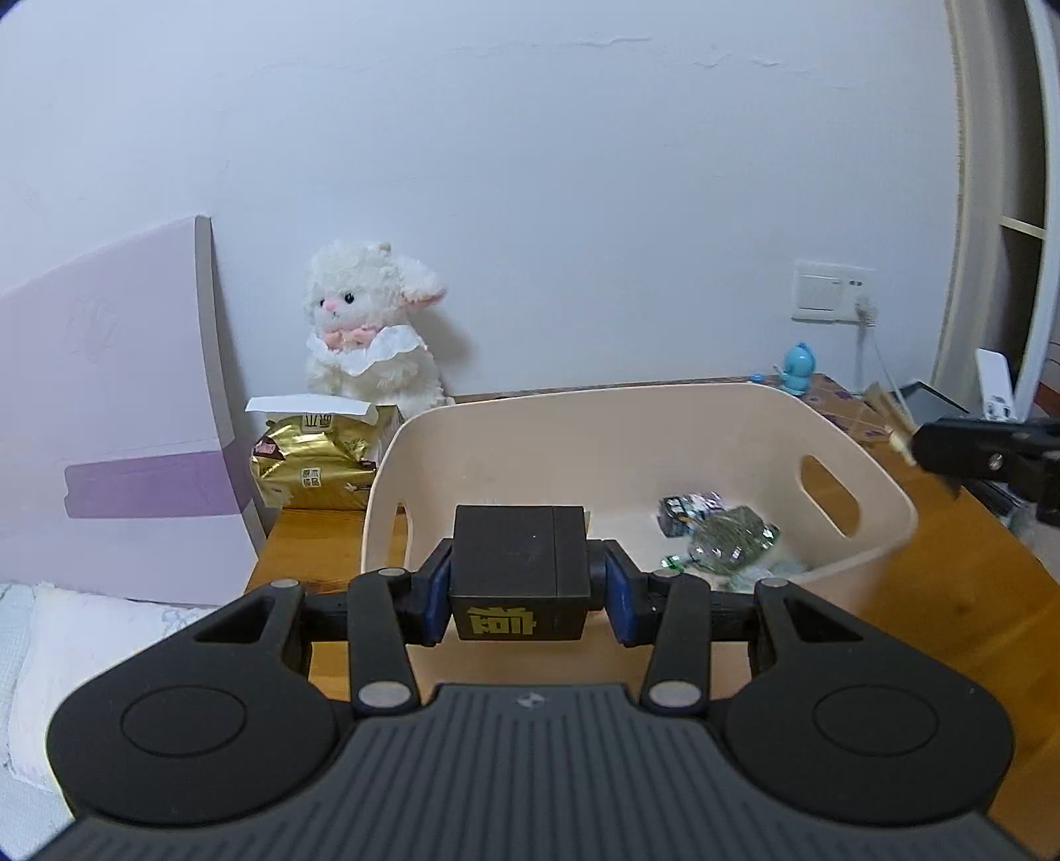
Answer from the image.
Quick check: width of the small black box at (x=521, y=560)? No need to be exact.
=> 36 mm
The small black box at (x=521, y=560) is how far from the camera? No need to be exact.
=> 128 mm
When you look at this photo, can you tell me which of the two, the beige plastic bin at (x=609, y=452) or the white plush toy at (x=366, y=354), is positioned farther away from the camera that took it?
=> the white plush toy
